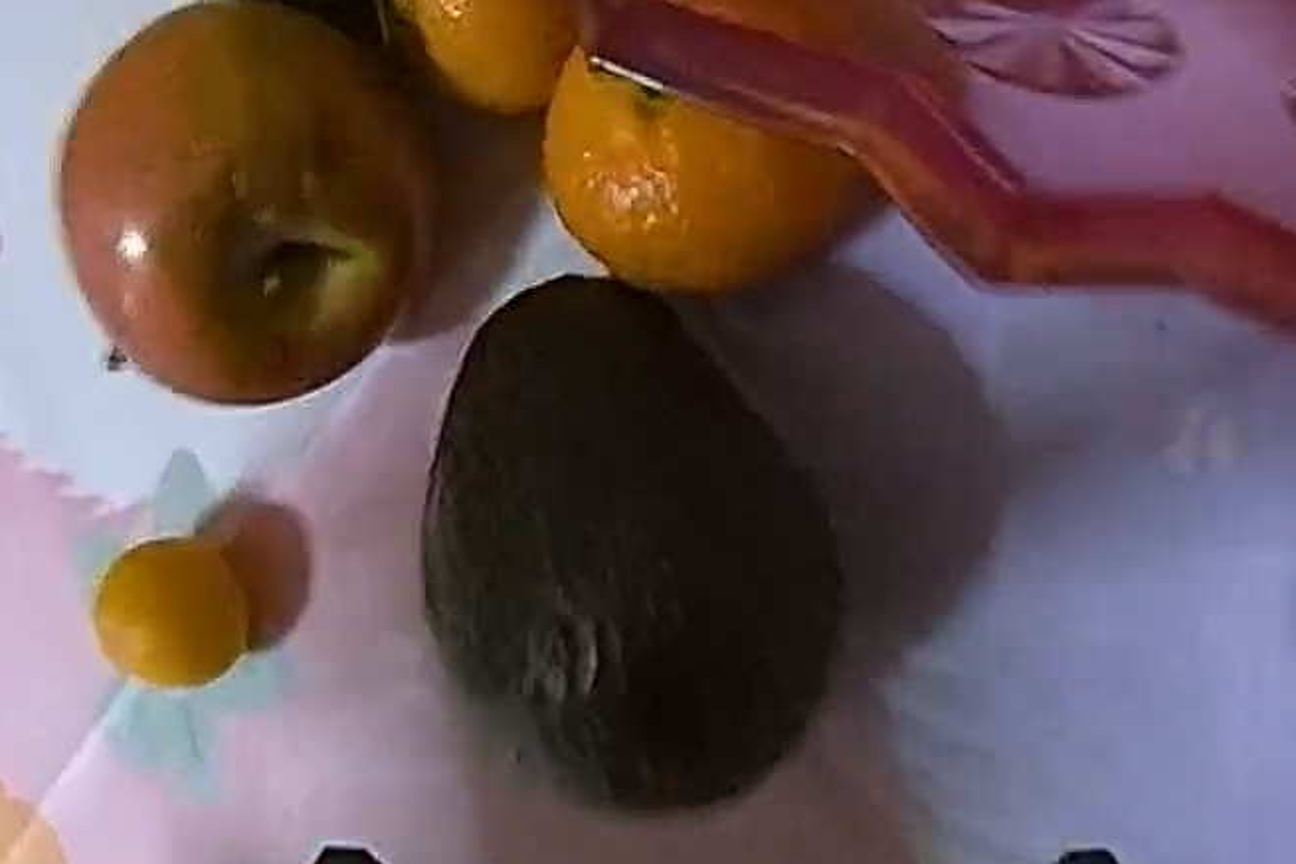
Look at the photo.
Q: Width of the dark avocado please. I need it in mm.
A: 70 mm
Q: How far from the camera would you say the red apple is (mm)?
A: 162 mm
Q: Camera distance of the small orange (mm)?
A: 219 mm
